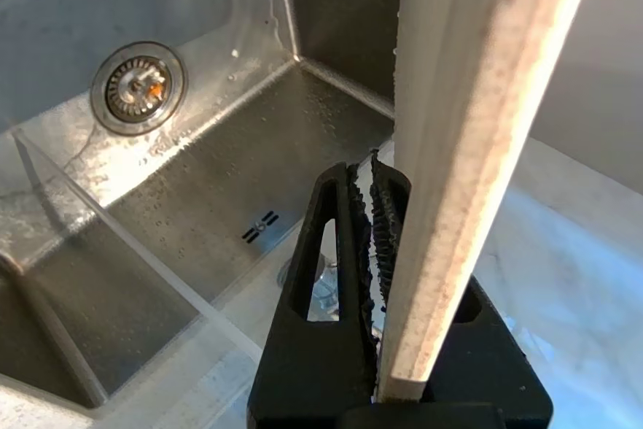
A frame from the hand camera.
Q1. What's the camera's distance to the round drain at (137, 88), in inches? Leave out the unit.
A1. 21.3

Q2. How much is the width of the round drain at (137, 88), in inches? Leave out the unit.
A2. 4.5

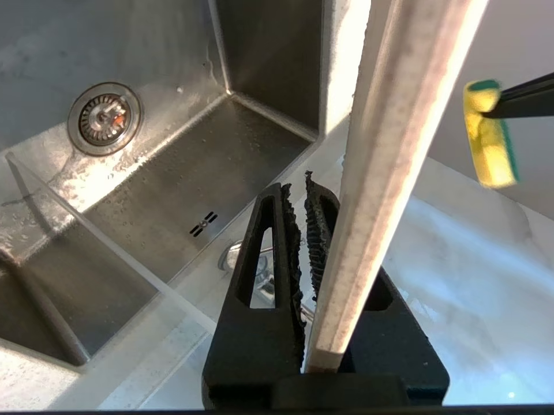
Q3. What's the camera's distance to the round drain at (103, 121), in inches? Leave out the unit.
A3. 21.6

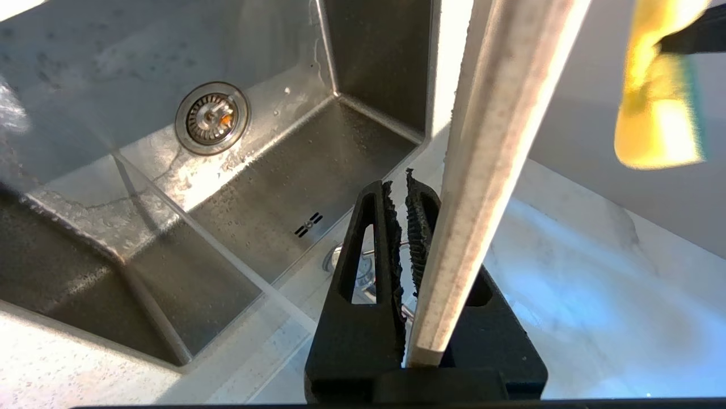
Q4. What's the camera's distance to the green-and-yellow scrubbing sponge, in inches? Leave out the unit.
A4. 7.6

